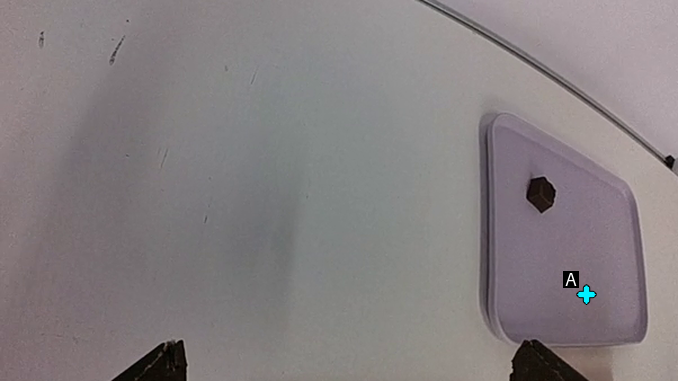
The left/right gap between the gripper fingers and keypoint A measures 250 mm right.
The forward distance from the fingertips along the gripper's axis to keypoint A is 192 mm.
